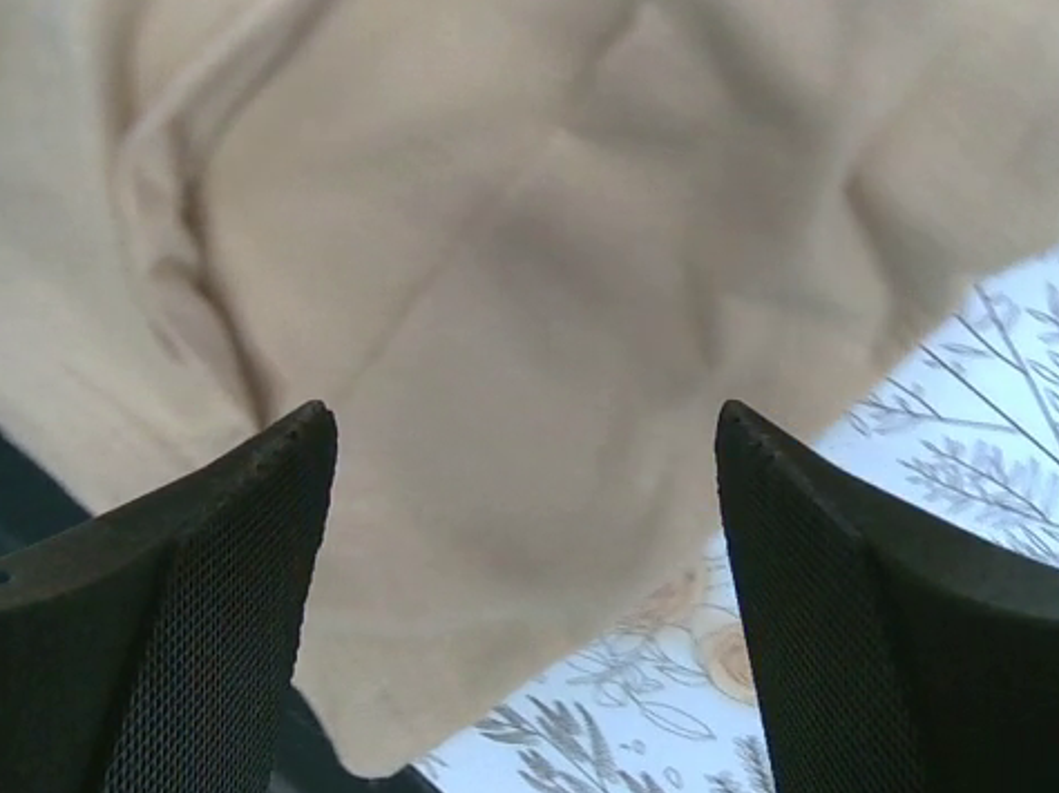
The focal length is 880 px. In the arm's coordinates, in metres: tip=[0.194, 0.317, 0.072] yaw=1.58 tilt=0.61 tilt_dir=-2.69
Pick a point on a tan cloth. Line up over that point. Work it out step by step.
Tan cloth: at (521, 112)
Spot straight below the gripper: (597, 314)
Offset right in the picture ≈ -0.018 m
Offset up in the picture ≈ 0.044 m
Picture right, in the arm's axes = (cos(yaw), sin(yaw)) = (cos(1.58), sin(1.58)) = (-0.009, 1.000)
Picture up, in the arm's axes = (-sin(yaw), cos(yaw)) = (-1.000, -0.009)
Move = offset right × picture right + offset up × picture up = -0.018 × (-0.009, 1.000) + 0.044 × (-1.000, -0.009) = (-0.044, -0.018) m
Target = tip + move = (0.194, 0.317) + (-0.044, -0.018) = (0.150, 0.299) m
Distance to move = √((-0.044)² + (-0.018)²) = 0.048 m
Lined up before the move (within 0.02 m)? 0.048 ≥ 0.02, so no
